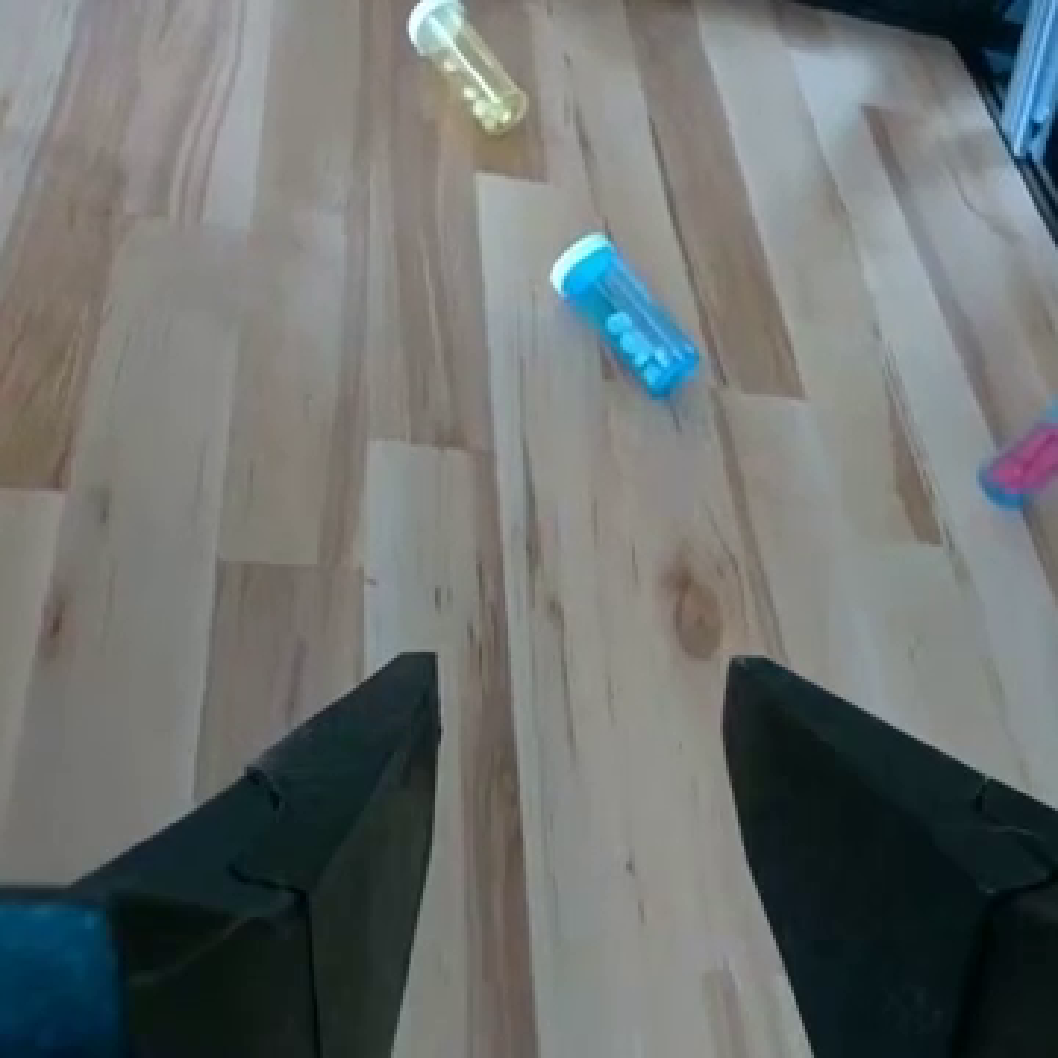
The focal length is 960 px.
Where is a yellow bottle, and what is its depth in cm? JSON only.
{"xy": [468, 77], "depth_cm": 41.6}
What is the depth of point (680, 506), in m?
0.339
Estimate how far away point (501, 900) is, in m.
0.255
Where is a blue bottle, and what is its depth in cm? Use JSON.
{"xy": [595, 277], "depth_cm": 36.0}
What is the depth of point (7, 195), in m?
0.328
